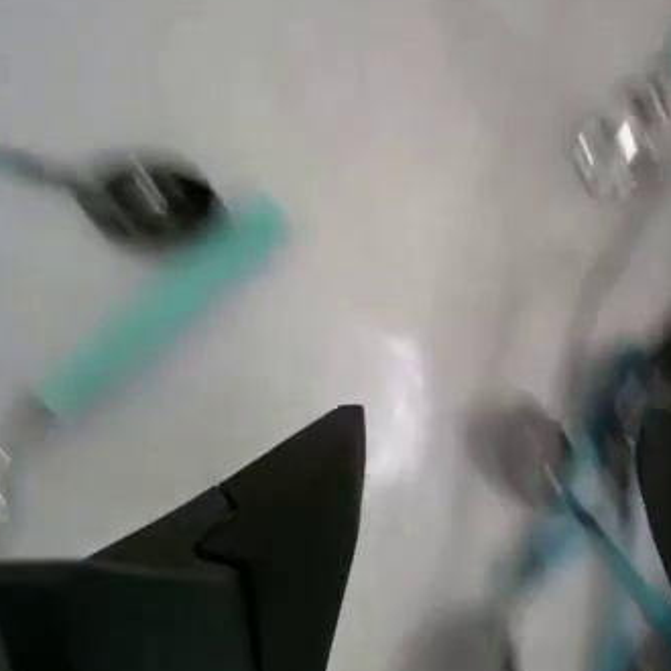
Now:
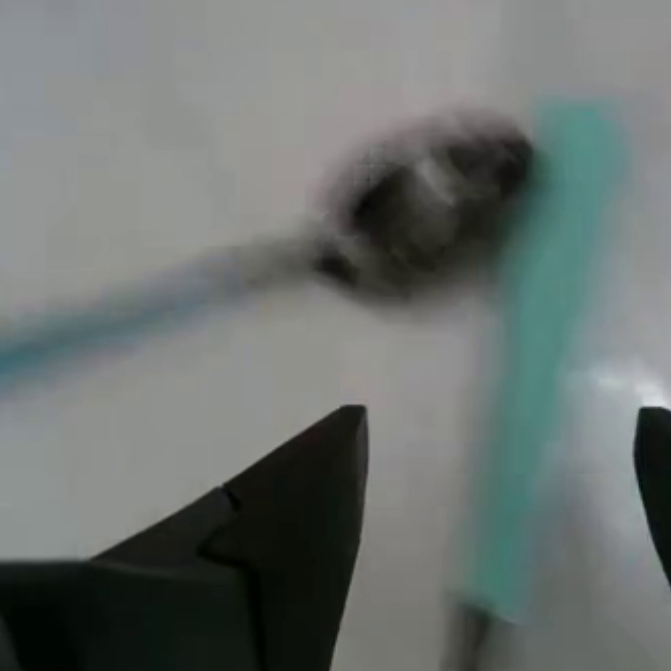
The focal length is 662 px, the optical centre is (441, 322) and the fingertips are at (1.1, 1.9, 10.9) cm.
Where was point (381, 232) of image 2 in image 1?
[121, 197]
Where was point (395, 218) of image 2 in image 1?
[131, 196]
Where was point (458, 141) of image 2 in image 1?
[179, 175]
